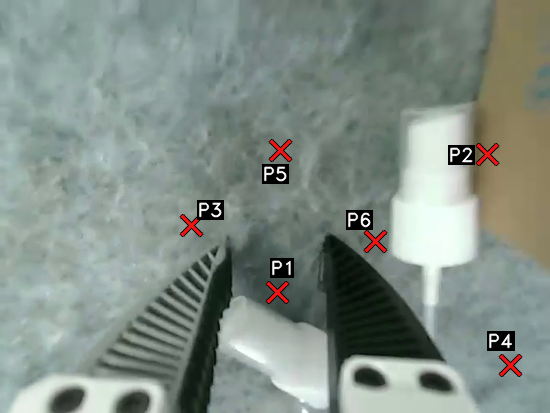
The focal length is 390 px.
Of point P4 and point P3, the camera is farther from point P4.
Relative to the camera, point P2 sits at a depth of 11.4 centimetres.
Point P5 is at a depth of 12.0 centimetres.
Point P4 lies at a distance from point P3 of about 13.3 centimetres.
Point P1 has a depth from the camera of 13.4 centimetres.
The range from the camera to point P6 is 13.2 centimetres.
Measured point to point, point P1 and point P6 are 3.8 centimetres apart.
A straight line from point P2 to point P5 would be 6.1 centimetres long.
